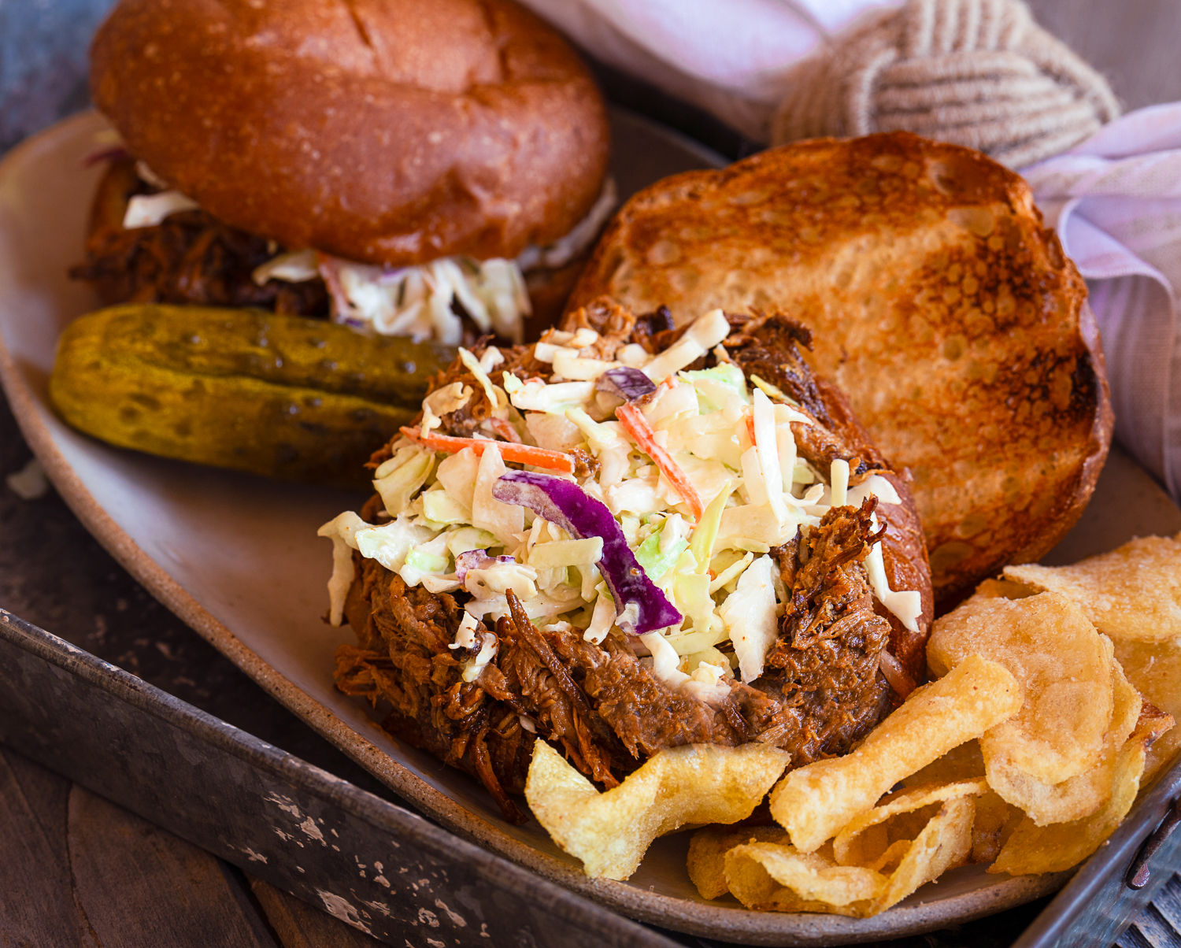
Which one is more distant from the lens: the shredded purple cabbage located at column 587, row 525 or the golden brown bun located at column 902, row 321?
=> golden brown bun
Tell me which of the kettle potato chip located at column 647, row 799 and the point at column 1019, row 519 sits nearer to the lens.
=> kettle potato chip located at column 647, row 799
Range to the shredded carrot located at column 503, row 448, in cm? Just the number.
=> 25.2
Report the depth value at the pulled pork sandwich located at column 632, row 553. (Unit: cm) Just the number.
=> 23.9
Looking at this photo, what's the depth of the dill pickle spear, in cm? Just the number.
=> 32.3
